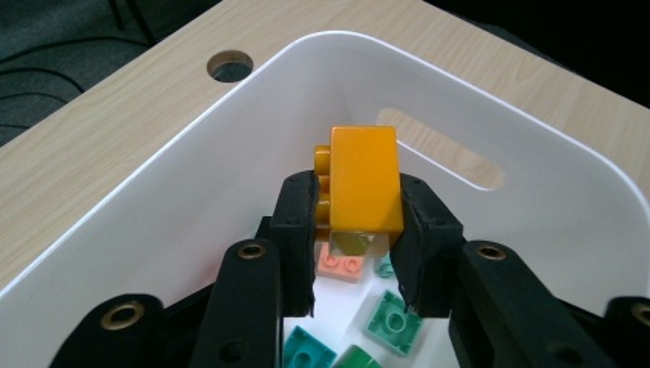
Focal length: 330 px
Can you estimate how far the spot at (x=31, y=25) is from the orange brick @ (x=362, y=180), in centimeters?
I get 168 centimeters.
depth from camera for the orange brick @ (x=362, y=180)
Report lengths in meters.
0.08 meters or so.
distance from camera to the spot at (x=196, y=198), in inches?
The camera is 7 inches from the spot at (x=196, y=198).
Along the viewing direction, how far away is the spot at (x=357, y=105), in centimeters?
The depth is 21 centimeters.
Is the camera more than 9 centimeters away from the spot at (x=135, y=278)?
yes
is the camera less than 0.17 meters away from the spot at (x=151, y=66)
no
